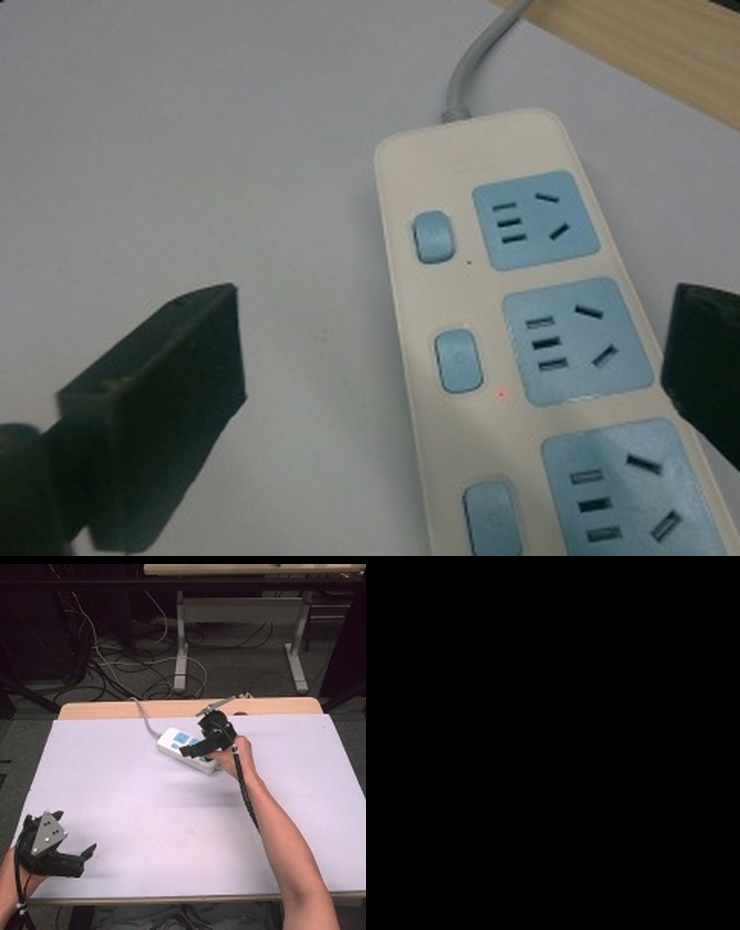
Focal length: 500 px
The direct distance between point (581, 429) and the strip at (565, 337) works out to 25 mm.
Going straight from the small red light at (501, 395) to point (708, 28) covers 243 mm.
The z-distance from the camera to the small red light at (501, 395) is 133 mm.
